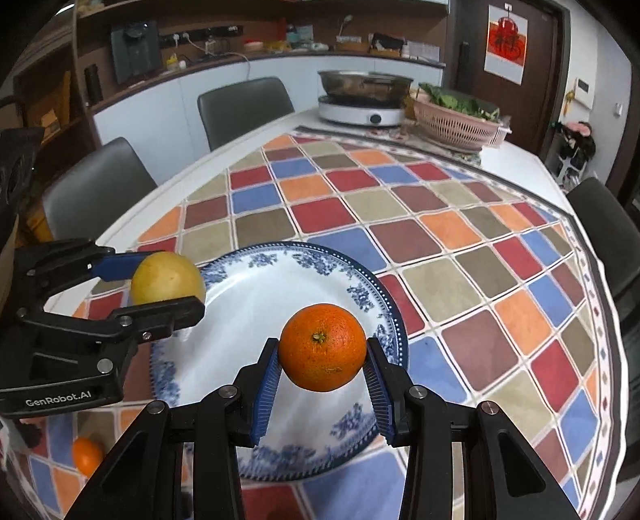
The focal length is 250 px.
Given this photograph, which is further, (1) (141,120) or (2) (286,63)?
(2) (286,63)

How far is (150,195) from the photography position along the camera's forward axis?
39.2cm

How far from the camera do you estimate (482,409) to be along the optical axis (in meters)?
0.06

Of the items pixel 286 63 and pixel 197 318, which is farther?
pixel 286 63

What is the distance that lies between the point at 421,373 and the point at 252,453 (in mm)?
141

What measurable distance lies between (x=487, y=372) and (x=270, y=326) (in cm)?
19.6

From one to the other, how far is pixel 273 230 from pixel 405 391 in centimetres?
25.0

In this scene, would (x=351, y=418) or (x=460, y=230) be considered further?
(x=460, y=230)

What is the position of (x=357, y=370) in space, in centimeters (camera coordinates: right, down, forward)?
(1.7, 4.9, 10.3)

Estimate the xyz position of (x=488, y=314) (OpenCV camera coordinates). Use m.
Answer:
(0.168, 0.052, 0.206)

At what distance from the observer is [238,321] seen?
20.7 cm

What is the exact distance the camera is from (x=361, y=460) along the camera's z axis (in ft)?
0.43

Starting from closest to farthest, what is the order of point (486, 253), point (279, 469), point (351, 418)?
point (279, 469)
point (351, 418)
point (486, 253)

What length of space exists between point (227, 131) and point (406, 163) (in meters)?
0.56

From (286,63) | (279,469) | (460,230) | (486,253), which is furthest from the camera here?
(286,63)

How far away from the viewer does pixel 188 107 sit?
31.94 inches

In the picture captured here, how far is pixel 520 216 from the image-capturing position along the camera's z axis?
32.9 centimetres

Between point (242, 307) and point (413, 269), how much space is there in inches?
6.85

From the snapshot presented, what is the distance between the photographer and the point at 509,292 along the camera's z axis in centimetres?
22.3

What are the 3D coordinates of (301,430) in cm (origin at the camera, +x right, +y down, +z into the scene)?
(-1.3, 11.6, 14.3)

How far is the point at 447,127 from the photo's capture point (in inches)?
17.57

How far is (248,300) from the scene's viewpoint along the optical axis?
22.2 centimetres

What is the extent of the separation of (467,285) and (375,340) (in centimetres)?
17.8
